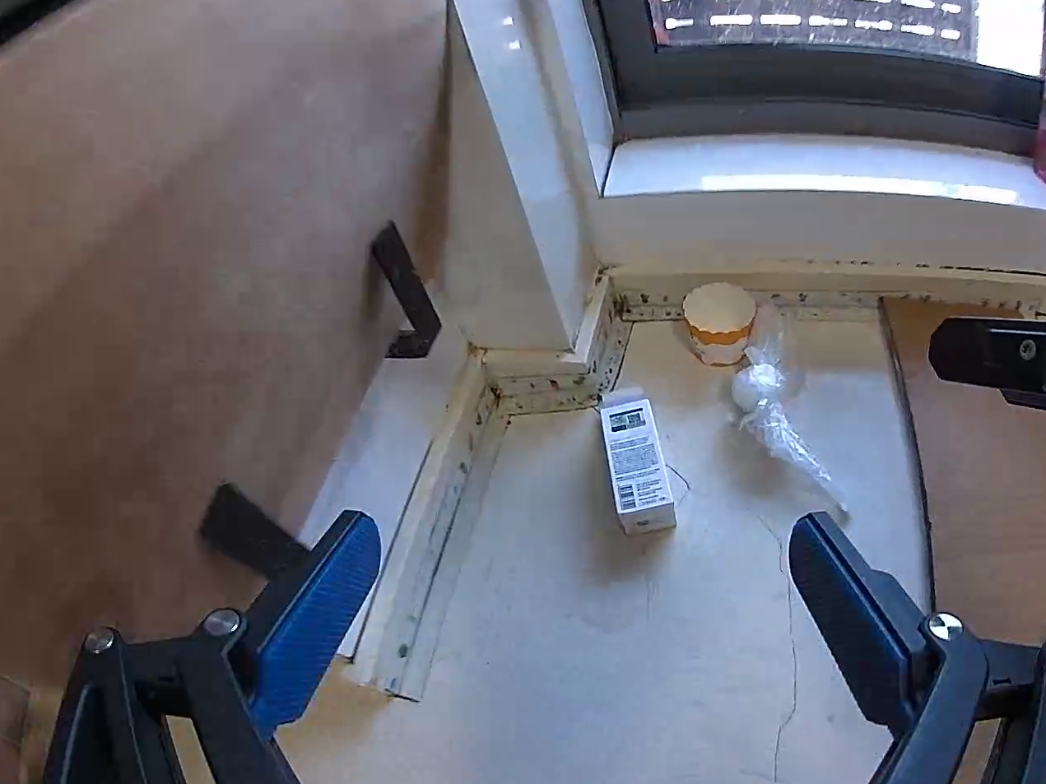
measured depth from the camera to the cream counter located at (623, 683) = 265 millimeters.
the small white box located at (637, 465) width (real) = 36 millimeters.
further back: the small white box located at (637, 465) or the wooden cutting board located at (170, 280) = The small white box.
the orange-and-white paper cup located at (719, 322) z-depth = 379 millimeters.
